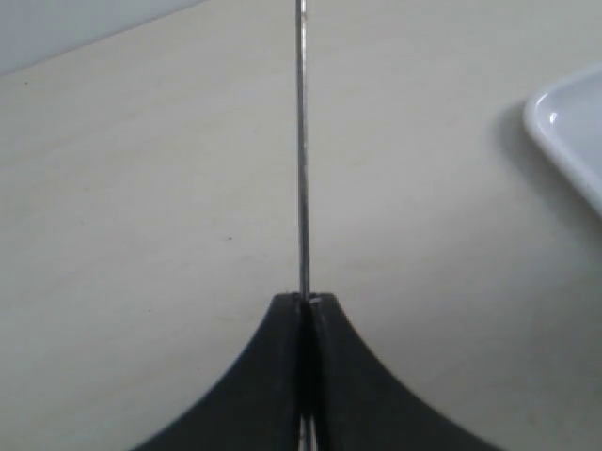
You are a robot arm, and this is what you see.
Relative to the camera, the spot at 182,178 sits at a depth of 0.294 m.
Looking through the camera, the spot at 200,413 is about 0.067 m away.
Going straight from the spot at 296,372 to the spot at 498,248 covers 0.185 m.
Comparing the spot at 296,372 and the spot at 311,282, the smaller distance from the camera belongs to the spot at 296,372.
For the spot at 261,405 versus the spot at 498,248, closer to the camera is the spot at 261,405.
